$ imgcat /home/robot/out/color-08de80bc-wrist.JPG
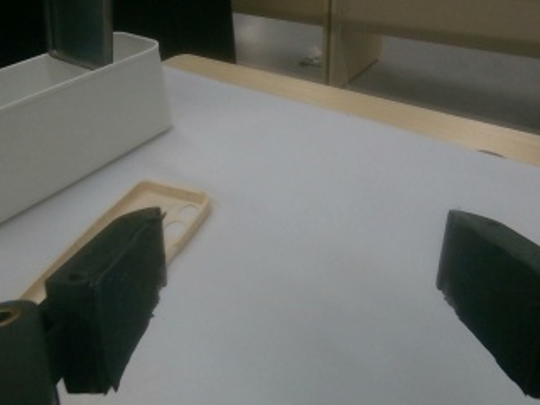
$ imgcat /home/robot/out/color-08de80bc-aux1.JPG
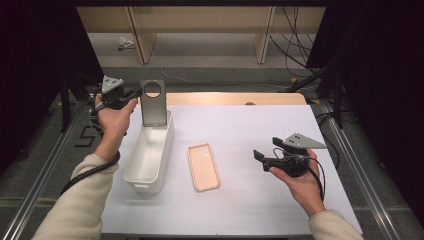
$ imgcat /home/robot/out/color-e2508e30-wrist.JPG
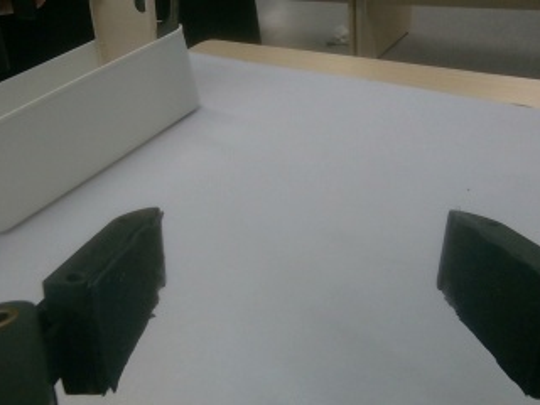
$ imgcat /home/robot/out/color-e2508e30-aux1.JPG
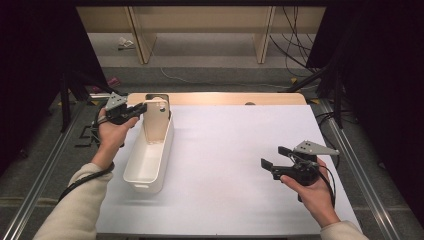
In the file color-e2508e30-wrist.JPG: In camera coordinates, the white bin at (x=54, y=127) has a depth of 33.2 cm.
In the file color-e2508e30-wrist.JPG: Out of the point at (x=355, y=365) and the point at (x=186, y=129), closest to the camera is the point at (x=355, y=365).
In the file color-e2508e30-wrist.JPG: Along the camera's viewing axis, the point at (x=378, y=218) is 27.3 cm out.
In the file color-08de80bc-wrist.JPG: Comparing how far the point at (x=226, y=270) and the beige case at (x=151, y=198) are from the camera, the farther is the beige case at (x=151, y=198).
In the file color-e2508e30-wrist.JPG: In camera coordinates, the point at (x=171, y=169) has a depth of 36.6 cm.
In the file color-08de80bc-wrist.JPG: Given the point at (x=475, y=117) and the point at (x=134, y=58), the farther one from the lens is the point at (x=475, y=117).
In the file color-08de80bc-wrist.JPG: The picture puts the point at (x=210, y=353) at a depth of 22.3 cm.
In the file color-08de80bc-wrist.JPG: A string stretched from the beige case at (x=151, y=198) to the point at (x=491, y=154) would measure 35.0 cm.
